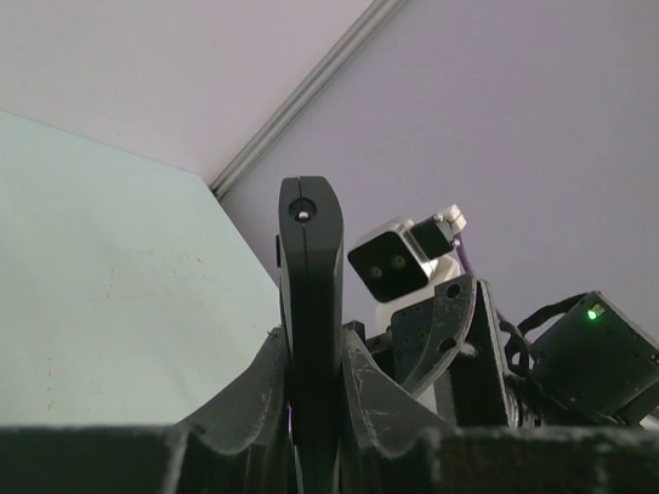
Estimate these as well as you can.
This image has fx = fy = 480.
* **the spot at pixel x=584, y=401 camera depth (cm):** 24.5
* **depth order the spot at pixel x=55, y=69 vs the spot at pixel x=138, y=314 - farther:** spot at pixel x=55, y=69
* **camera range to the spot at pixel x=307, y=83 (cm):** 89.2
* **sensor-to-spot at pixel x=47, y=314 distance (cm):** 43.0
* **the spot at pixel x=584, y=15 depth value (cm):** 71.0
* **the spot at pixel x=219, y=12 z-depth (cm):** 68.2
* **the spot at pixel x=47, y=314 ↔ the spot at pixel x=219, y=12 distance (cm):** 48.1
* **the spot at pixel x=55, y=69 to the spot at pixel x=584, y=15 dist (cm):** 74.2
